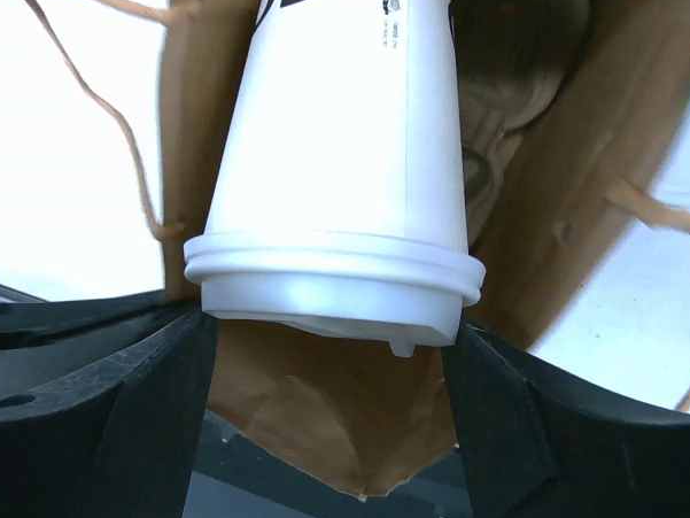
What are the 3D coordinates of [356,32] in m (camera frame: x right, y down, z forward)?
(0.003, -0.062, 0.124)

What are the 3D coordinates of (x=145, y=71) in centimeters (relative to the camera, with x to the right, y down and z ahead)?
(-18.8, -17.6, 42.0)

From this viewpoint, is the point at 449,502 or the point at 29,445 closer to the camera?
the point at 29,445

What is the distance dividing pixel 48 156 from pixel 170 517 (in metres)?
0.478

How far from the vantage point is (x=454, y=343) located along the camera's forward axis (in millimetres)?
130

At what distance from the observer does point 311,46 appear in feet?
0.405

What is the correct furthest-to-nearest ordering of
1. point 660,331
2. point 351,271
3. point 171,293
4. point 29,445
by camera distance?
1. point 660,331
2. point 171,293
3. point 351,271
4. point 29,445

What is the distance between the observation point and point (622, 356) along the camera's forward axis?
0.385 m

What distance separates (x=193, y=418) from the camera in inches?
4.75

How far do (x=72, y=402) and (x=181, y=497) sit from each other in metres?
0.054

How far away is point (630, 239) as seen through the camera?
363mm

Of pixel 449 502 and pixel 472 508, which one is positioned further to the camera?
pixel 449 502

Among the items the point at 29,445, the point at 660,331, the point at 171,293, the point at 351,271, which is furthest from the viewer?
the point at 660,331

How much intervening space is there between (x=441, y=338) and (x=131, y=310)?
0.110 m

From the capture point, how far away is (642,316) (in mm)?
374

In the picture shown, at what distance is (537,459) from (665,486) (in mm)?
27

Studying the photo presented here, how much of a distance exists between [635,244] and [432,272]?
336 millimetres

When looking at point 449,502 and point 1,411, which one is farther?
point 449,502

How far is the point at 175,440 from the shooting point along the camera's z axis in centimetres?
10.7

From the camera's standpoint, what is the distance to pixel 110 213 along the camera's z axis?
0.462 meters

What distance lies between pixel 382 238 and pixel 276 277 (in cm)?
2.5

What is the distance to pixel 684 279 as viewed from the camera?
1.185 feet

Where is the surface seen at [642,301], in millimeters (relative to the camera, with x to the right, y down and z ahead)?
(245, 35, 372)
